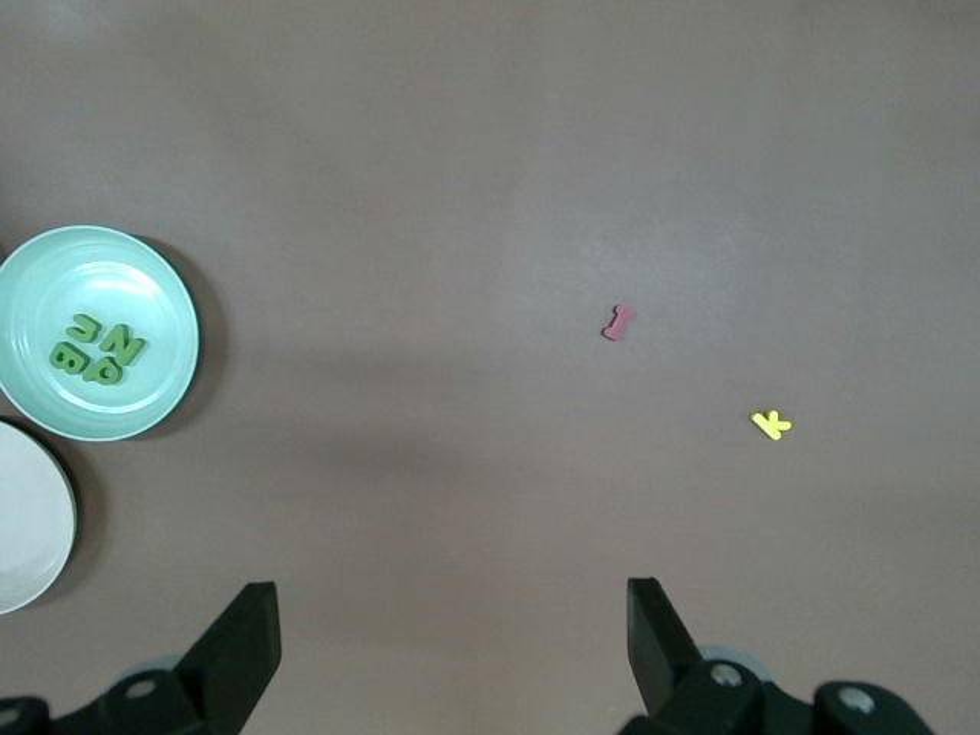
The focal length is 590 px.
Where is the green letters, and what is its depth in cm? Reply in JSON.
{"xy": [123, 346], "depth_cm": 55.8}
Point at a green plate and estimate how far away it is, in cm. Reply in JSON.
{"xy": [32, 276], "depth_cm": 54.6}
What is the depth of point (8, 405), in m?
0.571
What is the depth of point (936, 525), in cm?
57.7
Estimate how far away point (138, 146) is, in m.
0.548
